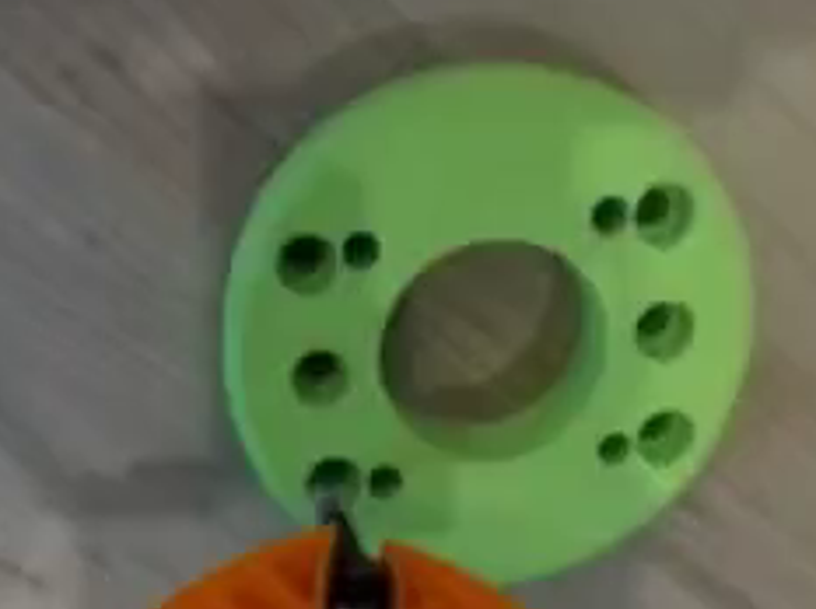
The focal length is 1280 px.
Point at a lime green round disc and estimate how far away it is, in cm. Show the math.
Pixel: (485, 155)
Opposite edges: (236, 247), (739, 383)
Apparent size = √((739 − 236)² + (383 − 247)²) = 521 px
Actual size ≈ 8.7 cm
Distance from the camera = focal length × actual size ÷ apparent size = 1280 × 8.7 ÷ 521 = 21.4 cm
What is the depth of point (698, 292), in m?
0.21
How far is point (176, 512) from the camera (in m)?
0.24
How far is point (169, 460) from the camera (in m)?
0.23
